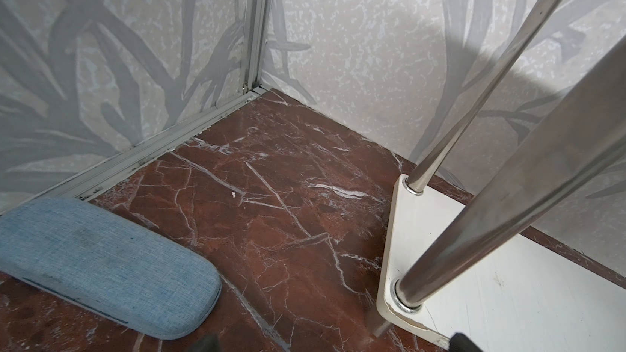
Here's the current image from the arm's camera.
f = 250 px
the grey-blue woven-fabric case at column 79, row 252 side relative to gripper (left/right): Left.
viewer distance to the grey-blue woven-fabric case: 0.181 m.
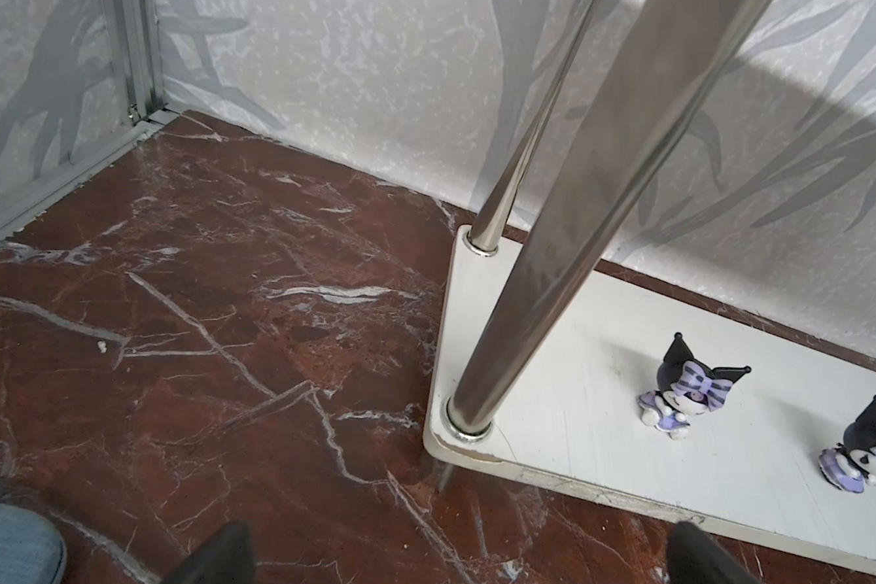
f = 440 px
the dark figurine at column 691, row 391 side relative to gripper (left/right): Right.
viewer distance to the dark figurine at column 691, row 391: 0.263 m.
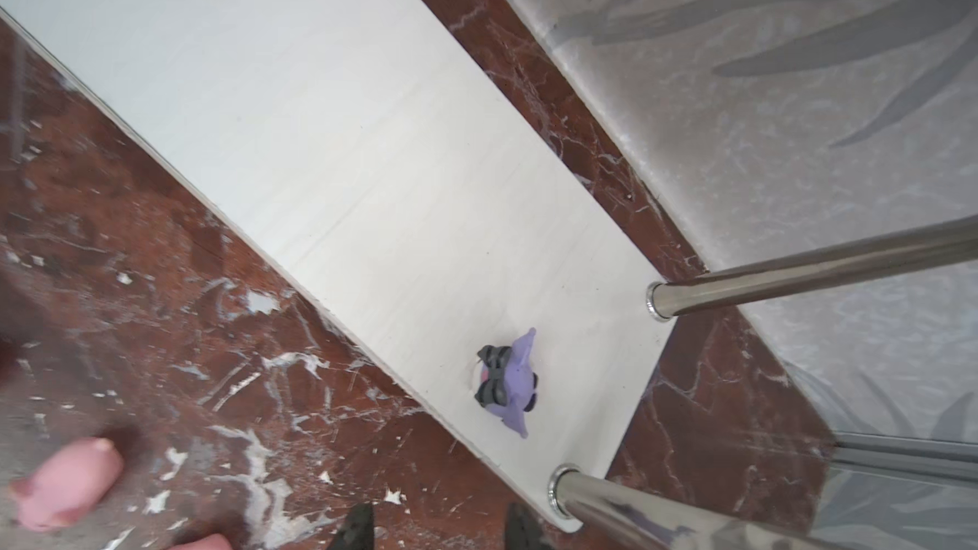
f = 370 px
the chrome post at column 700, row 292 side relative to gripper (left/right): Right.
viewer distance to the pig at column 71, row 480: 0.190 m.
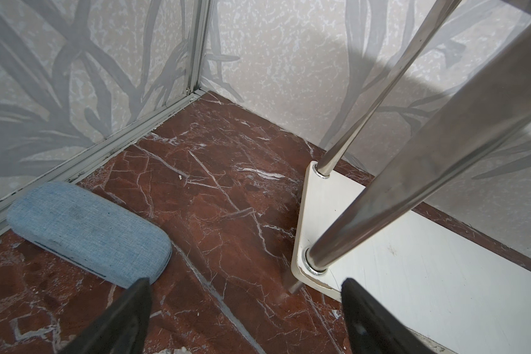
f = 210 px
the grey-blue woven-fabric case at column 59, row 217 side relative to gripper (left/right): Left.
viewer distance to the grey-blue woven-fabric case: 0.208 m.
